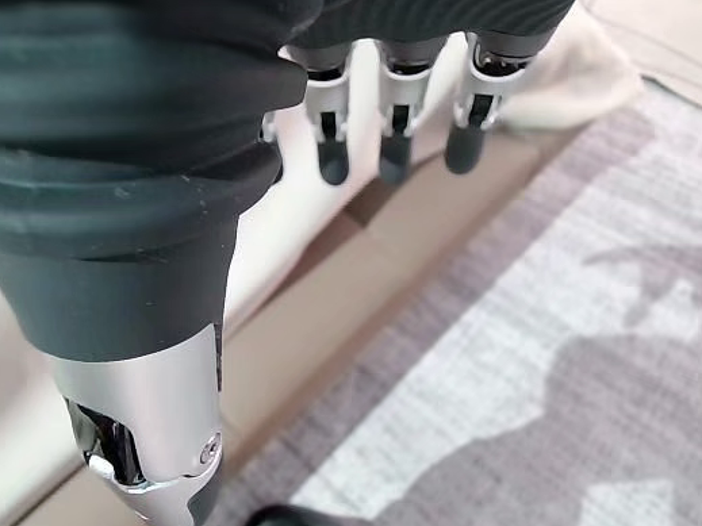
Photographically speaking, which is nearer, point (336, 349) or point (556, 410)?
point (336, 349)

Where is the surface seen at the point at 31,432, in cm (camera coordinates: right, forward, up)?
(-23.1, 29.3, -12.2)

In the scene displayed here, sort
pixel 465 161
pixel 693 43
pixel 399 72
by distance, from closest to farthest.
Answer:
pixel 399 72 < pixel 465 161 < pixel 693 43

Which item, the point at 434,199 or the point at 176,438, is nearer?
the point at 176,438

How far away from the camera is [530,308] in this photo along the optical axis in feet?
2.03

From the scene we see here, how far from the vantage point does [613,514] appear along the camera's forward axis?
19.37 inches

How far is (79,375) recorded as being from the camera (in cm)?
5.9

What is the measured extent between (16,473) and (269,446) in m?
0.30

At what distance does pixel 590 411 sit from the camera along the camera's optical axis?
549 millimetres

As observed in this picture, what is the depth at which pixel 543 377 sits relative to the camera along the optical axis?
572 mm

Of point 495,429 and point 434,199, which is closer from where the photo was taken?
point 434,199

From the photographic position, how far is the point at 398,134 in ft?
0.60

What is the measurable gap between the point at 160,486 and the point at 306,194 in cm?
32.1

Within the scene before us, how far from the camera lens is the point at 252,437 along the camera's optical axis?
1.145 ft

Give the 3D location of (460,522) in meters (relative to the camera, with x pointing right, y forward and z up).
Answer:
(0.129, 0.495, -0.306)

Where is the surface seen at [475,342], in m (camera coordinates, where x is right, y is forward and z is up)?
(0.173, 0.600, -0.112)

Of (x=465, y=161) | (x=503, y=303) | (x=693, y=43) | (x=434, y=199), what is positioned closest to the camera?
(x=465, y=161)

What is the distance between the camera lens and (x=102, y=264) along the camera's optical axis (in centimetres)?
5.1

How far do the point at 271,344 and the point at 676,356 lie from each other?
0.54 meters

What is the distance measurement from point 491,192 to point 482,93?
350mm

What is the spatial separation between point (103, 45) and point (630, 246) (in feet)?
2.47

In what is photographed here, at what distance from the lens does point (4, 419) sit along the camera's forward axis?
27.9 cm

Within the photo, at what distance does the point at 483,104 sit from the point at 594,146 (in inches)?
27.70
